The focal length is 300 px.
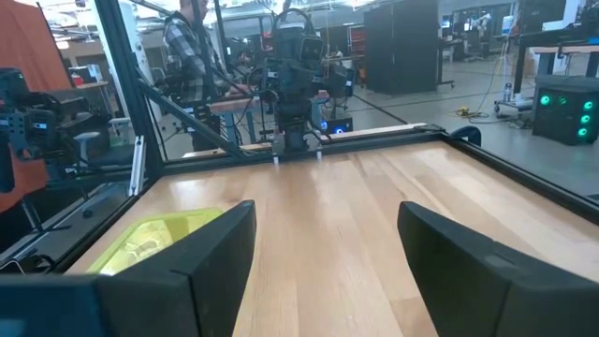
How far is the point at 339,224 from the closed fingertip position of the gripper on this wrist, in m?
0.358

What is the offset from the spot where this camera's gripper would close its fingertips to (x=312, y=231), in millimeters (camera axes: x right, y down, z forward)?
(10, 76, 340)

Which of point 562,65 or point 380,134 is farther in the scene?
point 562,65

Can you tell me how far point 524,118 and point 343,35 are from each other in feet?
8.648

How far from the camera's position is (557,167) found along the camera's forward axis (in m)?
2.551

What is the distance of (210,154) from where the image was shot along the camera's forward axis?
85.5cm

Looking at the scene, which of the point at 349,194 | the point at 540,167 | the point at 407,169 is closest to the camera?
the point at 349,194

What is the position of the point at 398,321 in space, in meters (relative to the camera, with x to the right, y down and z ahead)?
(0.094, 0.144, 0.282)

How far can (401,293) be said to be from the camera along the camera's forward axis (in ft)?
1.034

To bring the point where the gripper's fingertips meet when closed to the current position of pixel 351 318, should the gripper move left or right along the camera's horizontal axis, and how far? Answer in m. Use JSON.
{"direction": "right", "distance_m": 0.041}

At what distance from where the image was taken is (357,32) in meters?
4.612

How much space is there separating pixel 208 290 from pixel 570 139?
4014 millimetres

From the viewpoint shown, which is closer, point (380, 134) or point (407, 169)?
point (407, 169)

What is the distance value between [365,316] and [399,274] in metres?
0.072

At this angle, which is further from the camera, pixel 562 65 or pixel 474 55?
pixel 474 55

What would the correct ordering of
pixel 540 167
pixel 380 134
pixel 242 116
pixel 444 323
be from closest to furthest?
pixel 444 323 → pixel 380 134 → pixel 242 116 → pixel 540 167

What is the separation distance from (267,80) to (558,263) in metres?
0.494

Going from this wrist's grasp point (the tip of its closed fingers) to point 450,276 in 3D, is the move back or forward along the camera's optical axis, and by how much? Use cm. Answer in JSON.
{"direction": "back", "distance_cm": 3.4}

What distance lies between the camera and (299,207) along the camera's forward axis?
0.525 meters

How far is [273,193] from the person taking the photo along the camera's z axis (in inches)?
23.37

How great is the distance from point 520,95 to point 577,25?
990 millimetres

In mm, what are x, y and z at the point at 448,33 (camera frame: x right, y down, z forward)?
(2262, -2026, 4523)

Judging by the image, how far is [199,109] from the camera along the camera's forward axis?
2157mm

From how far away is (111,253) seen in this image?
43.1 centimetres

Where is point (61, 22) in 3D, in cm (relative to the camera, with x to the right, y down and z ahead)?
(-255.3, -156.1, 323.2)

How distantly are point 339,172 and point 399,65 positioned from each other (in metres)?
4.547

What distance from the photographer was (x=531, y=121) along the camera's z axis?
3.447m
